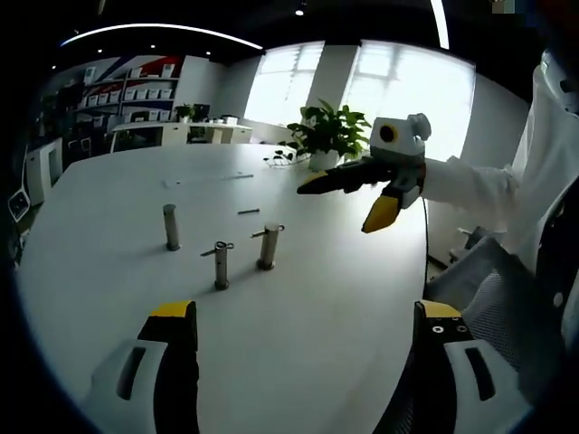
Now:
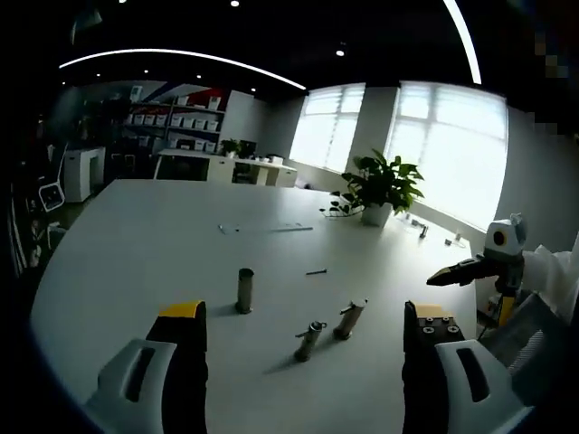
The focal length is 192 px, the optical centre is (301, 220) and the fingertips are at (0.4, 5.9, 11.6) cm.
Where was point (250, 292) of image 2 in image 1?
[175, 226]
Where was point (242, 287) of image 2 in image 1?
[167, 223]
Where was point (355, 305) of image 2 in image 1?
[269, 229]
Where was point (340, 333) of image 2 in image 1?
[263, 263]
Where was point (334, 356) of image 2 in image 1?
[254, 284]
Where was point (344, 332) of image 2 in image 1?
[266, 262]
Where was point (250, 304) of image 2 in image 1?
[178, 240]
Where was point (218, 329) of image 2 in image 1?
[148, 267]
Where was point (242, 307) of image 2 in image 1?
[171, 245]
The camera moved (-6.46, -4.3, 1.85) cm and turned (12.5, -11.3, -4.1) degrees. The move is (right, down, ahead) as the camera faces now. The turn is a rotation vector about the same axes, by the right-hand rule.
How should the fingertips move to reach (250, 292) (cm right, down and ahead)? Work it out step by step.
Same point in image 1: (175, 226)
Lens distortion: too large to triangulate
Depth ≈ 22.9 cm
Right of the camera ≈ -6.6 cm
Down from the camera ≈ 9.2 cm
From the fingertips = (right, down, depth) - fingertips = (-6.6, 9.2, 22.9) - (0.4, 5.9, 11.6) = (-7.0, 3.3, 11.3) cm
Is that point where the fingertips would close? no
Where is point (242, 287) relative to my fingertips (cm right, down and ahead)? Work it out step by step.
Same point in image 1: (167, 223)
Lens distortion: too large to triangulate
Depth ≈ 22.2 cm
Right of the camera ≈ -7.3 cm
Down from the camera ≈ 8.4 cm
From the fingertips = (right, down, depth) - fingertips = (-7.3, 8.4, 22.2) - (0.4, 5.9, 11.6) = (-7.7, 2.5, 10.6) cm
Is that point where the fingertips would close? no
